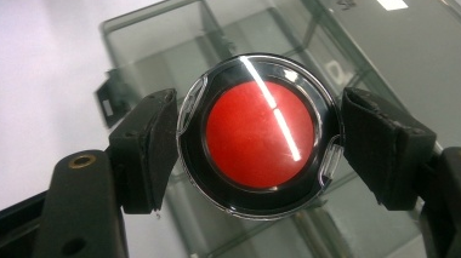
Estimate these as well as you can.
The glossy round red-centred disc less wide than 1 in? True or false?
False

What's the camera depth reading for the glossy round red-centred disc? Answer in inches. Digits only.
4

